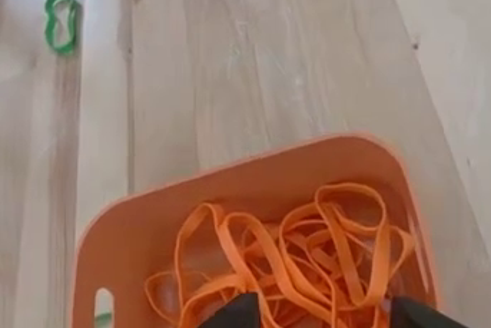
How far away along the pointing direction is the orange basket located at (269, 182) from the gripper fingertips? About 4 inches.
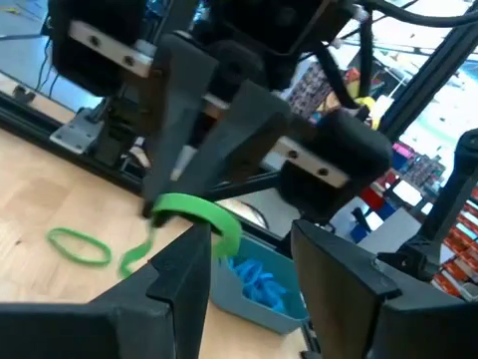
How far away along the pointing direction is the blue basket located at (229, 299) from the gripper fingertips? About 9 inches.
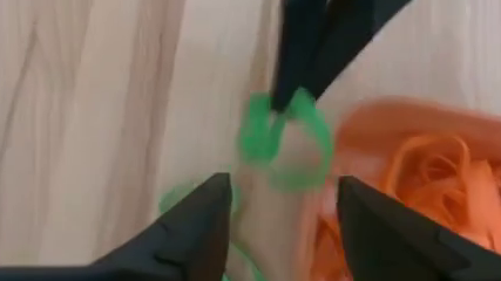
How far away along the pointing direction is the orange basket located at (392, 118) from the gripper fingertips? About 2 inches.
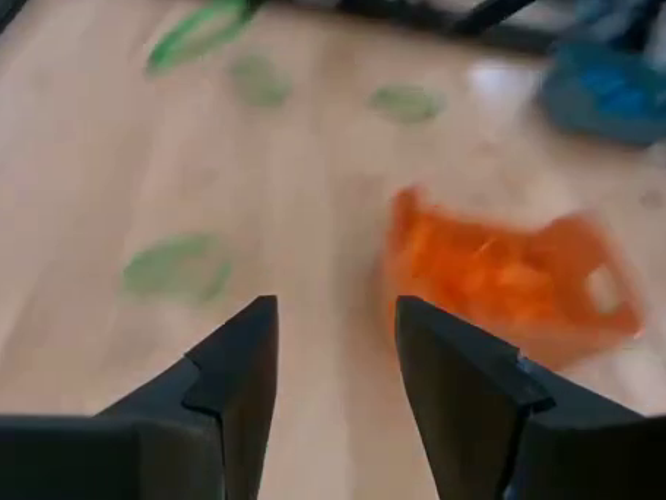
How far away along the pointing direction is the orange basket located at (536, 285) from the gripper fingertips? About 8 inches.
